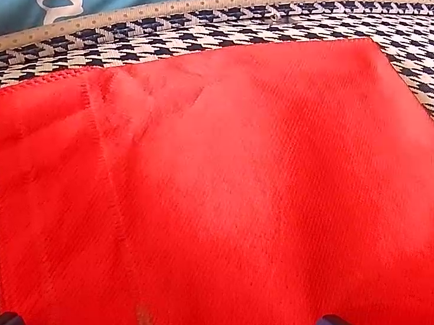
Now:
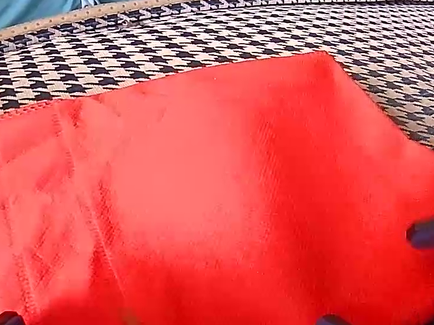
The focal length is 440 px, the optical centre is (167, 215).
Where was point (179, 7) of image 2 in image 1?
[332, 6]
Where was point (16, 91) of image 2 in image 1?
hidden
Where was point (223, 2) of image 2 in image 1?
[377, 6]
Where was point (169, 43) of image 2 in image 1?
hidden
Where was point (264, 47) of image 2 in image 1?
out of view
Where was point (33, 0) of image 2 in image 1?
out of view
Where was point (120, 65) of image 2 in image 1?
hidden
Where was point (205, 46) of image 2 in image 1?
hidden
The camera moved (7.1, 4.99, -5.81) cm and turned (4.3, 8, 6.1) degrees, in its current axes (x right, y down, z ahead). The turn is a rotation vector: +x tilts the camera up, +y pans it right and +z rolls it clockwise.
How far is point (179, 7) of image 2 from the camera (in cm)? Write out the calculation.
Same point in image 1: (332, 6)
Lens distortion: too large to triangulate
Depth by eye ~ 45.7 cm
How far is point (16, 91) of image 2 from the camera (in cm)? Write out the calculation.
Same point in image 1: hidden, so can't triangulate
Depth by eye ~ 31.9 cm
